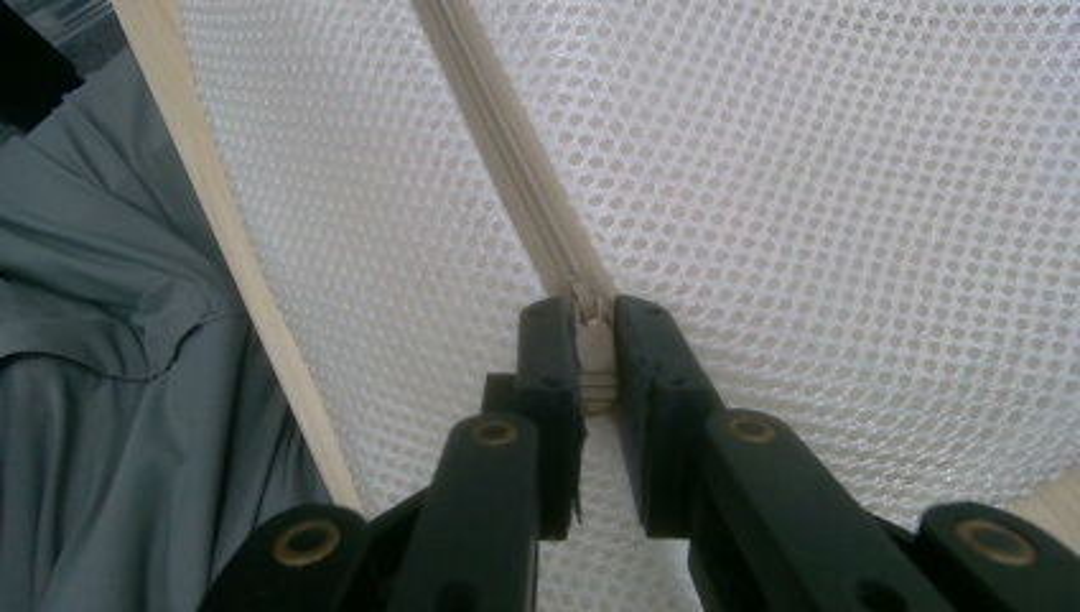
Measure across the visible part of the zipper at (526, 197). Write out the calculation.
Physical size ~ 1.4 cm
Edge pixels: (504, 207), (558, 185)
Size in pixels = sqrt((558 - 504)**2 + (207 - 185)**2) = 58 px
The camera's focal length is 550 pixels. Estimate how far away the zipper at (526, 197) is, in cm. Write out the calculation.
Distance = focal length * physical size / size in pixels = 550 * 1.4 / 58 = 13.3 cm
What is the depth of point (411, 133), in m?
0.139
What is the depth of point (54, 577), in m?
0.194
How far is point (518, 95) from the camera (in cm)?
13.9
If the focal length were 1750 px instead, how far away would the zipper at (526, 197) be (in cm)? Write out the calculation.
Distance = focal length * physical size / size in pixels = 1750 * 1.4 / 58 = 42.2 cm
